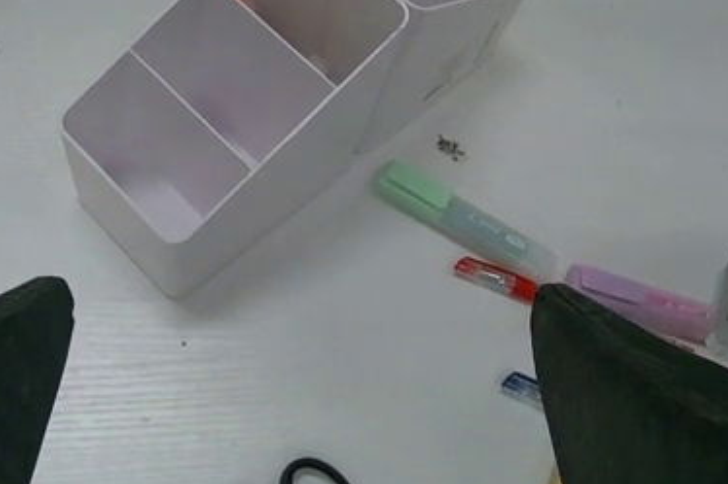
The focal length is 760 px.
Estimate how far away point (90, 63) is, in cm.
48.0
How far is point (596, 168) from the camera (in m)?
0.507
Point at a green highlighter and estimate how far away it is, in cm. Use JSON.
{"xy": [460, 218], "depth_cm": 45.4}
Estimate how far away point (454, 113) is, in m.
0.510
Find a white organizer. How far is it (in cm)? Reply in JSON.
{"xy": [296, 168], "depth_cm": 39.0}
